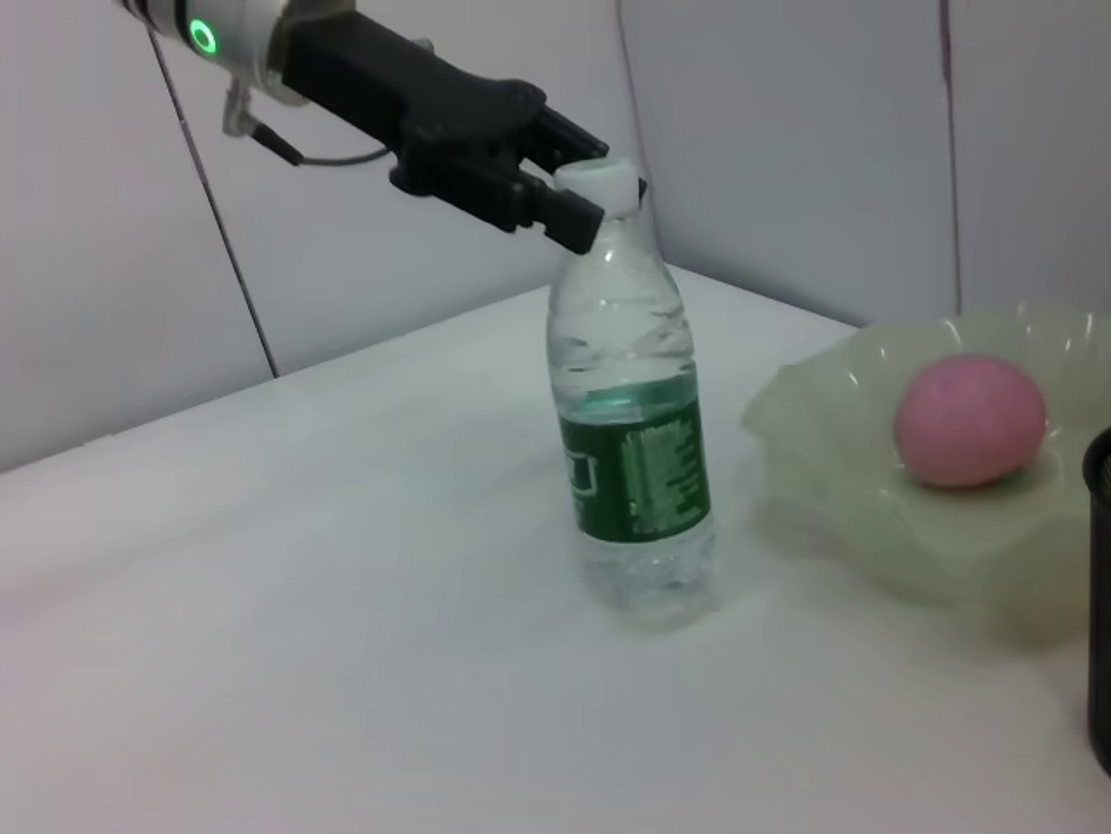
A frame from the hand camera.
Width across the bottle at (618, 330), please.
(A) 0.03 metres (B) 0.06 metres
B
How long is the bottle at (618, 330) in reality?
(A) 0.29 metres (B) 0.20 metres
B
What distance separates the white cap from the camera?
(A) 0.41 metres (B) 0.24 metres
A
